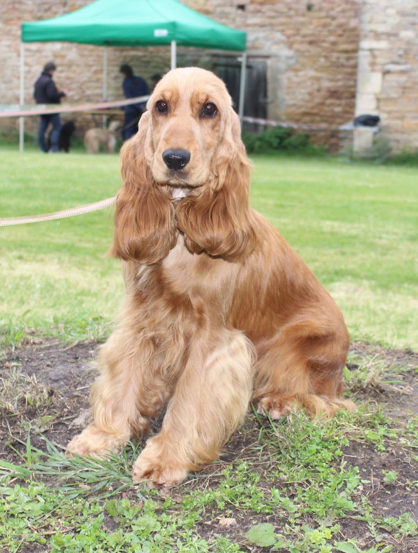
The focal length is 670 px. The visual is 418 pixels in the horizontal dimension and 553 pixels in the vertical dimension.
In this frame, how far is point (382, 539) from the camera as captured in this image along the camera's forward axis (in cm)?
267

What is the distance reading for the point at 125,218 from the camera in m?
3.05

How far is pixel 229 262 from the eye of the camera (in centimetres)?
307

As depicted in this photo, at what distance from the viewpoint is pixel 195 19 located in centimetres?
1755

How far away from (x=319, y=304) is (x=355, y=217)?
22.8 ft

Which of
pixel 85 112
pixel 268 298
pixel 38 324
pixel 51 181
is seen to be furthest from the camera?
pixel 85 112

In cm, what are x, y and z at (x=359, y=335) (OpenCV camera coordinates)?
(113, 44, 506)

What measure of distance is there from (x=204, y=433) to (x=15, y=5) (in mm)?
21688

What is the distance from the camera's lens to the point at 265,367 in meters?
3.55

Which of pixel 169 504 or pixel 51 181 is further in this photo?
pixel 51 181

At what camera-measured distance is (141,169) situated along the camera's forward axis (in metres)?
3.03

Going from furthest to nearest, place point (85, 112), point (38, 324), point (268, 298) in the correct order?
point (85, 112) → point (38, 324) → point (268, 298)

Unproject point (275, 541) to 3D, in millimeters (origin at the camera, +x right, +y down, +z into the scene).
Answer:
(256, 1028, 2600)

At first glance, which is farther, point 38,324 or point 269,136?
point 269,136

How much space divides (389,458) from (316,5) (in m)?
19.6

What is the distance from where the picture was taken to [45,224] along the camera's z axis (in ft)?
29.7

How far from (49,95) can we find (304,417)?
17.6 meters

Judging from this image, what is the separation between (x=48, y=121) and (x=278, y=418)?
17.0m

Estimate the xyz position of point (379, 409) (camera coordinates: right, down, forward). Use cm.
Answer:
(93, 72, 365)

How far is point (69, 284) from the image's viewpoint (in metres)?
6.30

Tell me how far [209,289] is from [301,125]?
759 inches

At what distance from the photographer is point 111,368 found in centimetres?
330

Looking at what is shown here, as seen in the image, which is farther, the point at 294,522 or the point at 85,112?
the point at 85,112
